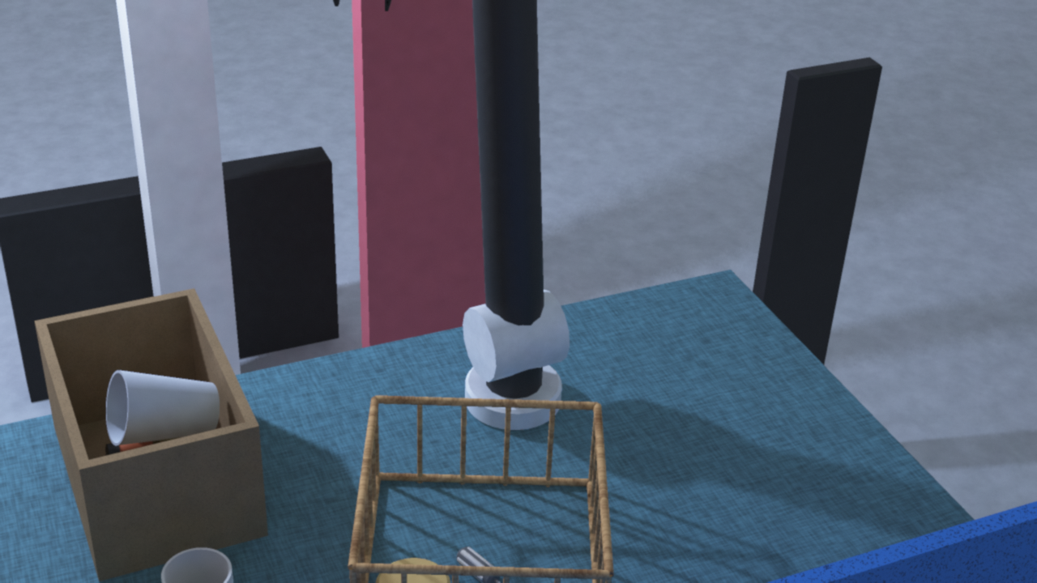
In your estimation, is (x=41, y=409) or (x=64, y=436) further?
(x=41, y=409)

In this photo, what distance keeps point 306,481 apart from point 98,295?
1.52 m

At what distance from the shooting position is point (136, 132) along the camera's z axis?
2.84m

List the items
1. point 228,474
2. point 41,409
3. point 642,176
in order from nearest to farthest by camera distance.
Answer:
point 228,474 → point 41,409 → point 642,176

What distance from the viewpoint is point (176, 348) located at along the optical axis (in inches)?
73.89

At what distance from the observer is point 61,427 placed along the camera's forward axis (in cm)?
172.3

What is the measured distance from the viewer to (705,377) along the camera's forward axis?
2018 mm

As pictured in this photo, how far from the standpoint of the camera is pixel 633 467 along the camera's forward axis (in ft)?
6.08

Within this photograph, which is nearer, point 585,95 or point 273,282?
point 273,282

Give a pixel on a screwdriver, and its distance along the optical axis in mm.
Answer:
(475, 559), 1673 mm

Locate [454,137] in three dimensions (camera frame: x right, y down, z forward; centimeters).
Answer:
(-12.6, -30.2, 281.4)

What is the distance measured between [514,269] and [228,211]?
1512 millimetres

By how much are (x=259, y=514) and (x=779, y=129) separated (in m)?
1.36

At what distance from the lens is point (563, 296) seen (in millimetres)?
3671

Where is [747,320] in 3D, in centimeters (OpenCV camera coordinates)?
(34.1, 4.3, 213.9)

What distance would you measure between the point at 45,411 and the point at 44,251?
39.5 centimetres

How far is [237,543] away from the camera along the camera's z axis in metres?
1.71

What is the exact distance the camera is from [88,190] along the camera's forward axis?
306.1 centimetres
